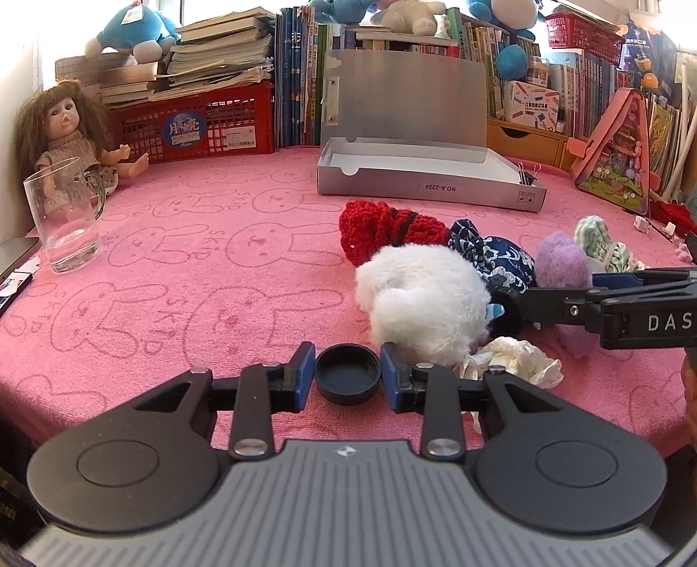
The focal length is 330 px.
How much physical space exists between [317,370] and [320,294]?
0.258 feet

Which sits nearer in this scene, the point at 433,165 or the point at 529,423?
the point at 529,423

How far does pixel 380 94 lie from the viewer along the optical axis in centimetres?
54.2

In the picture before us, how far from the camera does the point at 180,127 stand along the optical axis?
1.789 ft

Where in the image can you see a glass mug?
(65, 218)

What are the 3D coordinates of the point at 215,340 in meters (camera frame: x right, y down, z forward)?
(-0.081, 0.040, 0.184)

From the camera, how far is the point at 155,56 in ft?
1.46

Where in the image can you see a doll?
[65,127]

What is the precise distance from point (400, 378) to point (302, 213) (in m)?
0.26

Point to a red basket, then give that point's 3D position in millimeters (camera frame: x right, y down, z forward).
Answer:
(196, 127), at (-301, -291, 548)

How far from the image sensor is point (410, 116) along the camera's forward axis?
1.817 feet

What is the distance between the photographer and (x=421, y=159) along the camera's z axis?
542 mm

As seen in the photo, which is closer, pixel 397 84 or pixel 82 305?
pixel 82 305

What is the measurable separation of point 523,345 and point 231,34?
0.64 metres

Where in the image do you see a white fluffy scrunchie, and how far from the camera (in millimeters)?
(418, 301), 160 millimeters

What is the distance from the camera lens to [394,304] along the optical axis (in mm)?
164

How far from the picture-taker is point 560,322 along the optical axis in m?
0.15

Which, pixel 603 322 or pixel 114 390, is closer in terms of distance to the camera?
pixel 603 322

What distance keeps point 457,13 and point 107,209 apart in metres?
0.72

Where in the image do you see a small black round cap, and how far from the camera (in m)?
(347, 380), 0.154 m

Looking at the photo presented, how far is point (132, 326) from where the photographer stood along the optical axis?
0.612ft

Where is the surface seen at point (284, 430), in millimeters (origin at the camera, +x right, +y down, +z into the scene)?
(-30, 74, 140)

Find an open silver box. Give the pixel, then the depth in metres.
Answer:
(427, 186), 0.366 metres
